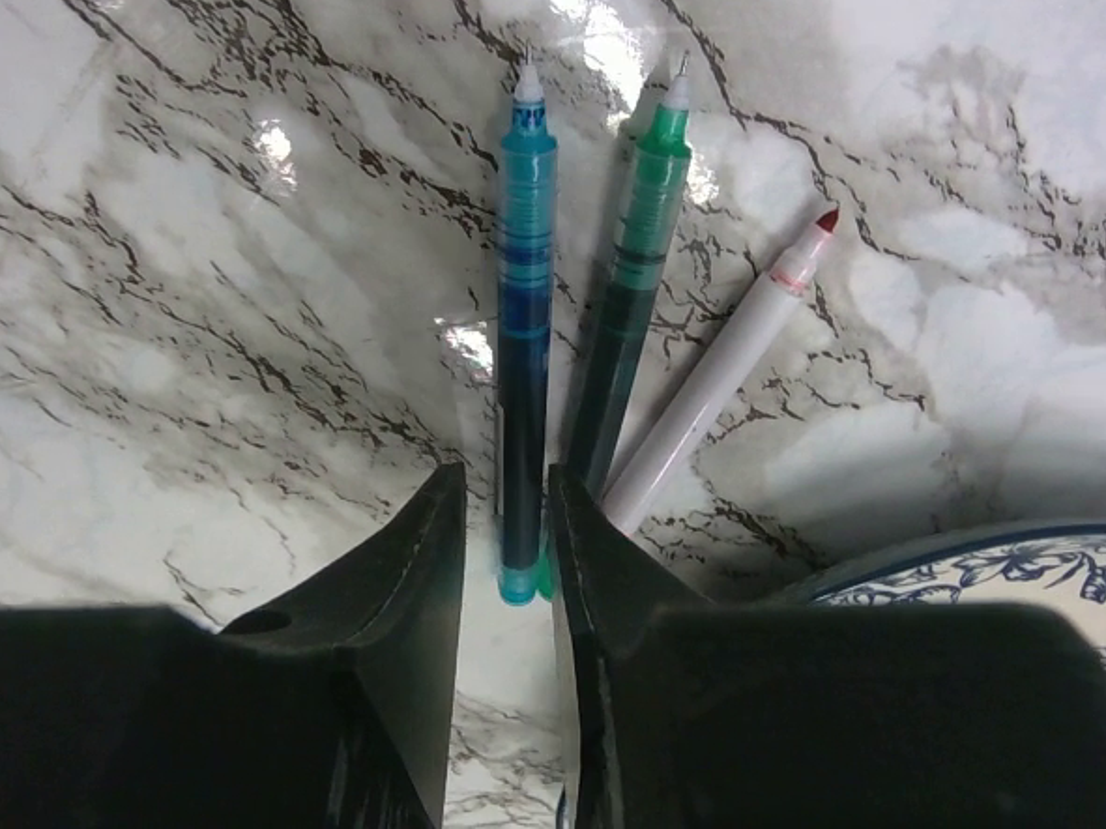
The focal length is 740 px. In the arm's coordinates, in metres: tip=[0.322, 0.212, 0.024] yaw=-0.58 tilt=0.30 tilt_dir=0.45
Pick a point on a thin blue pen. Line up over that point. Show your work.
Thin blue pen: at (526, 289)
Going straight down, the gripper lands at: (505, 473)
Offset right in the picture ≈ 0.004 m
Offset up in the picture ≈ 0.042 m
Picture right, in the arm's axes = (cos(yaw), sin(yaw)) = (cos(-0.58), sin(-0.58)) = (0.836, -0.548)
Picture up, in the arm's axes = (-sin(yaw), cos(yaw)) = (0.548, 0.836)
Move = offset right × picture right + offset up × picture up = 0.004 × (0.836, -0.548) + 0.042 × (0.548, 0.836) = (0.026, 0.033) m
Target = tip + move = (0.322, 0.212) + (0.026, 0.033) = (0.348, 0.245) m
Distance to move = √(0.026² + 0.033²) = 0.042 m
Already lined up (within 0.02 m)? 0.042 ≥ 0.02, so no
